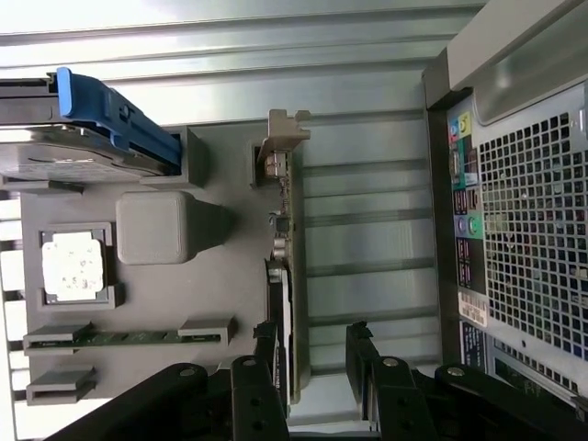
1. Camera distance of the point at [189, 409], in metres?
roughly 0.095 m
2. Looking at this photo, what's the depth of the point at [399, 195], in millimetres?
roughly 287 mm
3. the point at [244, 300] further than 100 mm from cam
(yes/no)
yes
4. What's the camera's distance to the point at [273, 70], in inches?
roughly 11.2 in
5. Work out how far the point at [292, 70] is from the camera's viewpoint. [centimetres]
roughly 28.5 cm
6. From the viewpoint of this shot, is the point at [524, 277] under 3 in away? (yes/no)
no
